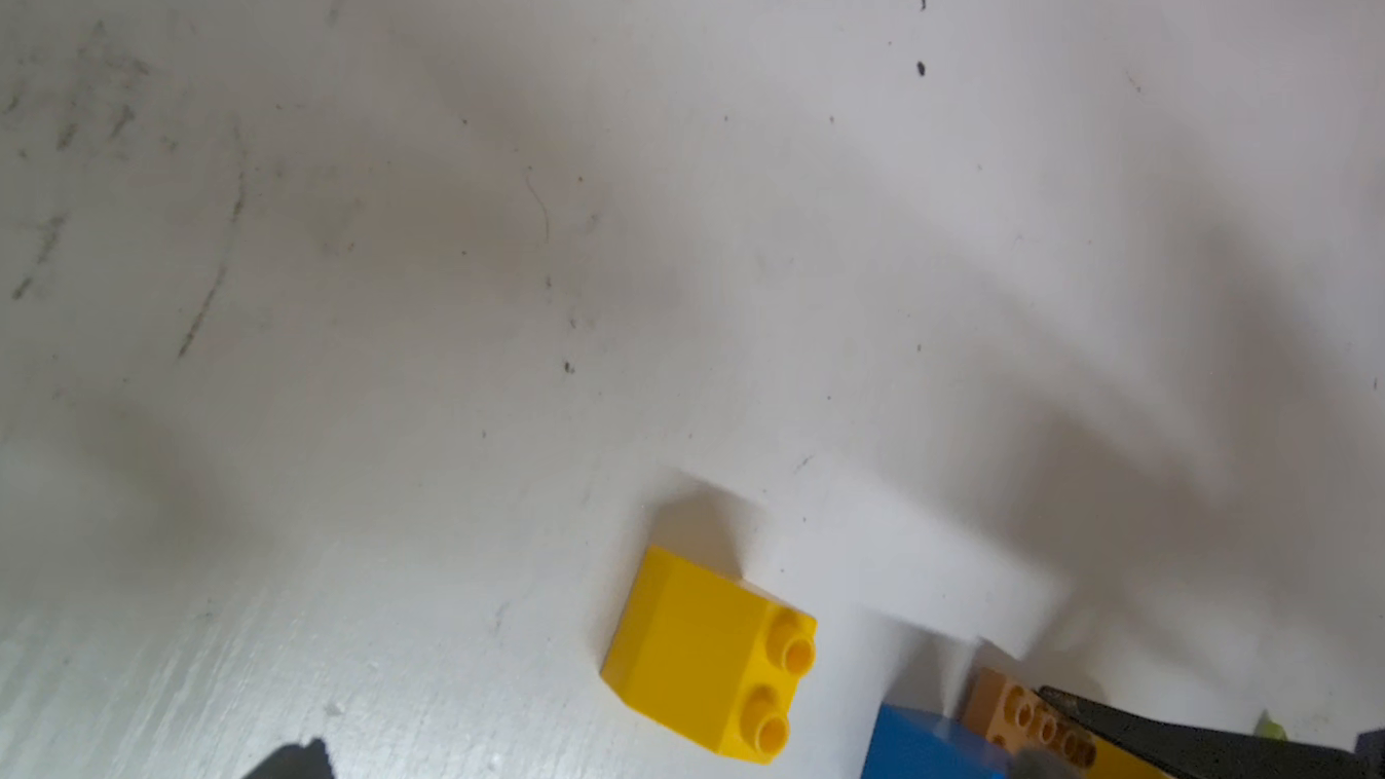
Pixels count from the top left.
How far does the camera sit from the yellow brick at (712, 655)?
About 14.7 centimeters
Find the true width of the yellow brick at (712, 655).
About 4.1 centimeters
